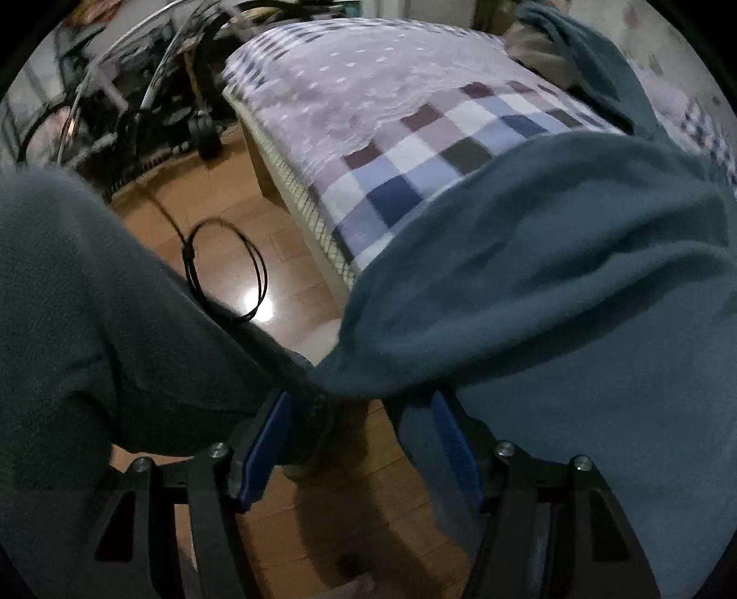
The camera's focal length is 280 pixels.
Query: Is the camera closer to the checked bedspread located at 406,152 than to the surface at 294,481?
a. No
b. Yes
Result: b
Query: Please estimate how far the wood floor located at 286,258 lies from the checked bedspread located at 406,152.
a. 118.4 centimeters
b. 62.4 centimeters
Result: b
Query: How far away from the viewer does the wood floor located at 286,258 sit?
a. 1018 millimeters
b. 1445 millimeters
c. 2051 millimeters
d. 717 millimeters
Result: d
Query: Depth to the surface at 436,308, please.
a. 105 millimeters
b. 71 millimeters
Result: a
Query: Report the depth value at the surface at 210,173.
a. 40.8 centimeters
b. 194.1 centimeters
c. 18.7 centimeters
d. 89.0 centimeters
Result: d
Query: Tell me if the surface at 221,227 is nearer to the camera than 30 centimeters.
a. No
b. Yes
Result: a
